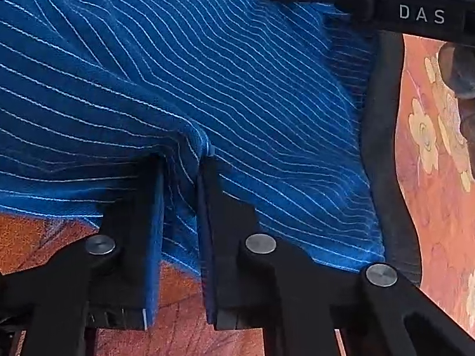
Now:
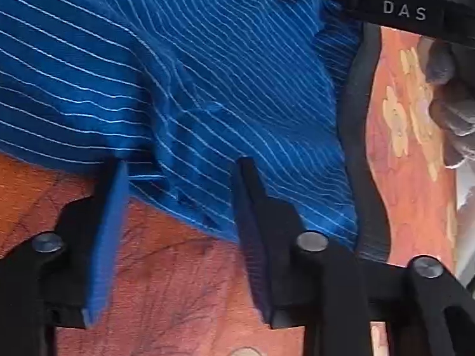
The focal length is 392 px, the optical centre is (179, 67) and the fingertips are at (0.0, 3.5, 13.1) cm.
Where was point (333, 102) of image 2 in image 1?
[354, 122]
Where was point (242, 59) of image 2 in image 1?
[246, 92]
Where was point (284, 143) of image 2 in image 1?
[300, 177]
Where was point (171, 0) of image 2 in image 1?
[160, 41]
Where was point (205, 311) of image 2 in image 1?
out of view
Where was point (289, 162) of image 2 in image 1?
[307, 198]
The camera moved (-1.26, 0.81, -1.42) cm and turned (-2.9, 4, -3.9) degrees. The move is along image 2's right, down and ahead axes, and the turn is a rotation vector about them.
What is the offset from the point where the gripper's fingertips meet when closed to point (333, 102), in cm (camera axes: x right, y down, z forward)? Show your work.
Same point in image 1: (354, 122)
Lens distortion: too large to triangulate
Depth ≈ 22.1 cm
Right of the camera ≈ 9.2 cm
Down from the camera ≈ 2.1 cm
From the fingertips = (right, down, depth) - fingertips = (9.2, 2.1, 22.1) - (0.0, 3.5, 13.1) = (9.2, -1.4, 9.0) cm
Would the fingertips close on that exact spot? no
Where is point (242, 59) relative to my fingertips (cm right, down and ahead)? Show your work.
Same point in image 1: (246, 92)
Lens distortion: small
Without the rotation = (246, 92) rotated by (2.9, -4, 3.9) degrees = (217, 76)
Shift in x = 217 - 242 = -25 px
Pixels from centre = 217 - 179 = 38 px
Depth = (focal length × move right - pixels from centre × move ahead) / shift = (392 × (-1.26) - 38 × (-1.42)) / (-25) = (-493.92 - (-53.96)) / (-25) = -439.96 / (-25) = 17.6 cm
Right of the camera = (x - centre x) × depth / focal length = (242 - 179) × 17.6 / 392 = 2.8 cm
Down from the camera = (y - centre y) × depth / focal length = (59 - 67) × 17.6 / 392 = -0.4 cm
From the fingertips = (right, down, depth) - fingertips = (2.8, -0.4, 17.6) - (0.0, 3.5, 13.1) = (2.8, -3.9, 4.5) cm
Would the fingertips close on that exact spot? no
